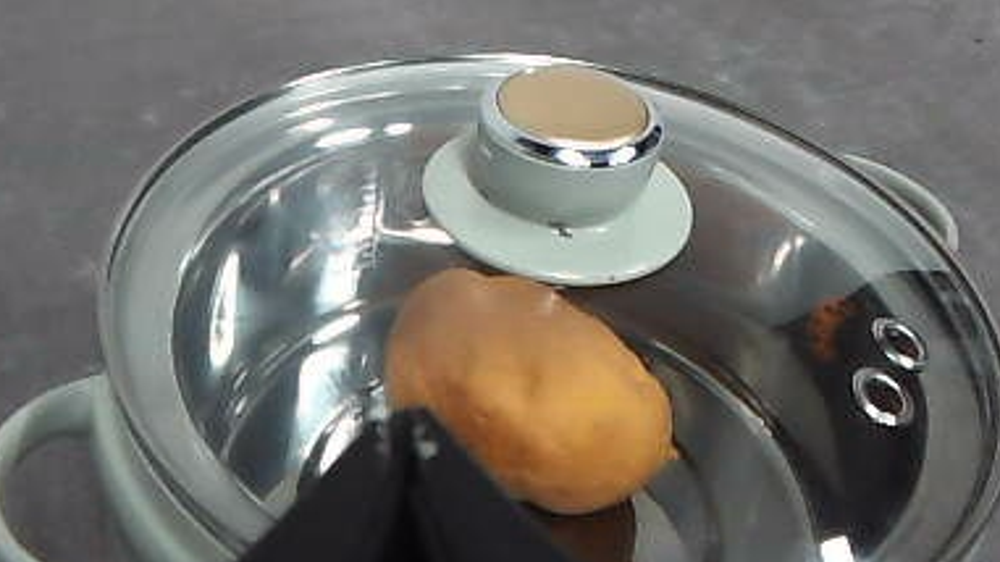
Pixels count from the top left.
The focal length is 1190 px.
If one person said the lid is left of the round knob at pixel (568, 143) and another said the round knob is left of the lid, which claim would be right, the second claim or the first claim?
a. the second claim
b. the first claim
a
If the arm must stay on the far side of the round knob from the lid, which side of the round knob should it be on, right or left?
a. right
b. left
b
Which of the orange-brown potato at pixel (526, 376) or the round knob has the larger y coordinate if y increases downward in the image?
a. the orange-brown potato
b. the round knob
a
